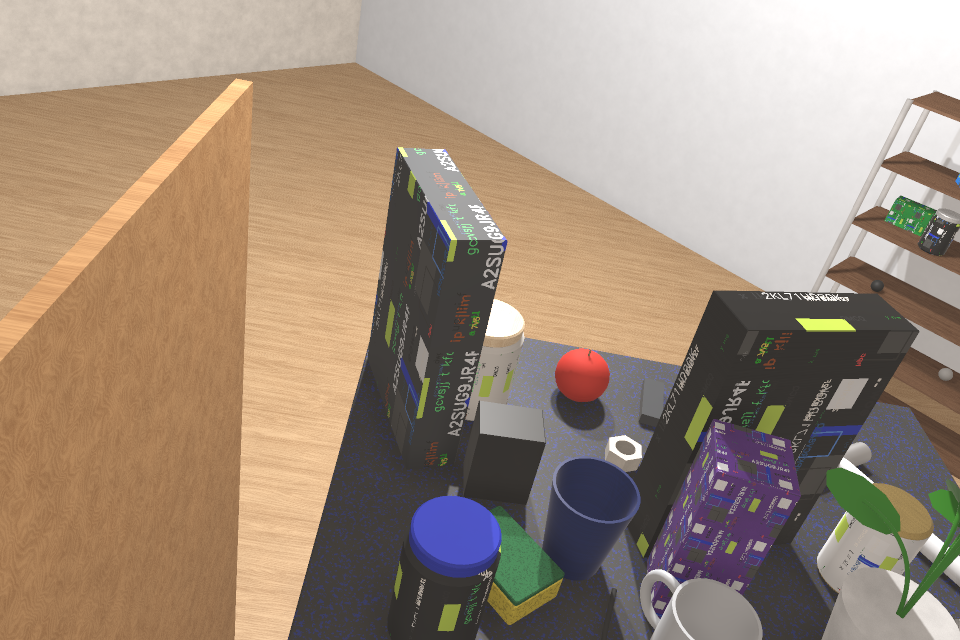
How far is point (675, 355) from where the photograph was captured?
288.2 centimetres

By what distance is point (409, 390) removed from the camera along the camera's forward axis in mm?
851

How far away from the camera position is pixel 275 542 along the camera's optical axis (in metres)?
1.894

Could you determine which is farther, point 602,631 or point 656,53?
point 656,53

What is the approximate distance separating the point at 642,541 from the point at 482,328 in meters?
0.281

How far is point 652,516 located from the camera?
817mm

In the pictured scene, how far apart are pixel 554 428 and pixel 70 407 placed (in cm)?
54.9

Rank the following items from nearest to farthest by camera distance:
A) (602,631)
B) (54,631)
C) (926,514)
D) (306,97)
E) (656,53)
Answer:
(54,631), (602,631), (926,514), (656,53), (306,97)

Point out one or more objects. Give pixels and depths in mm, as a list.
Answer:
- mug (700,611): 728 mm
- cup (591,498): 816 mm

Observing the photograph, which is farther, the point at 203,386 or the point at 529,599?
the point at 203,386

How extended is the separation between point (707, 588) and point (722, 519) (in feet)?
0.230

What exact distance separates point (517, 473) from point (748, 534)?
24.2cm

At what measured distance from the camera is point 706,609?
2.378 feet

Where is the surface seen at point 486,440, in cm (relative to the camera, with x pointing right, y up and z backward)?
(0.7, -12.2, -81.1)

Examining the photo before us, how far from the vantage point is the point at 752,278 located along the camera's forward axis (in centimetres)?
345.0

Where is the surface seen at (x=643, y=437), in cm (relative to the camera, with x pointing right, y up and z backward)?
(20.2, -14.5, -99.5)

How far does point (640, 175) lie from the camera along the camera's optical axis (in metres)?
3.694

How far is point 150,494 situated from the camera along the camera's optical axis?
84.8 cm
